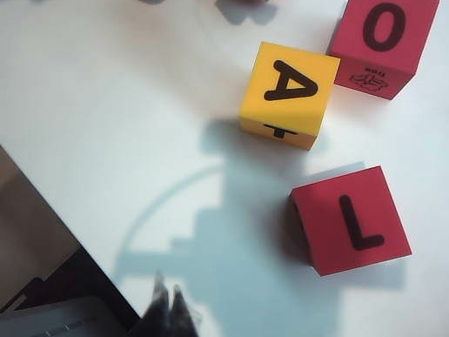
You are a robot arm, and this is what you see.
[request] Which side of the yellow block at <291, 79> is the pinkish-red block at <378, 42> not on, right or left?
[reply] Left.
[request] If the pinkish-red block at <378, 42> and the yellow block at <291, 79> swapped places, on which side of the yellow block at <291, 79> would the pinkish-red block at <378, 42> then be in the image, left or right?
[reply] Left.
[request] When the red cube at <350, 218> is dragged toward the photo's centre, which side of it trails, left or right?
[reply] Right.
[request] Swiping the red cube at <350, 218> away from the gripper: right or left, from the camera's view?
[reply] Right.
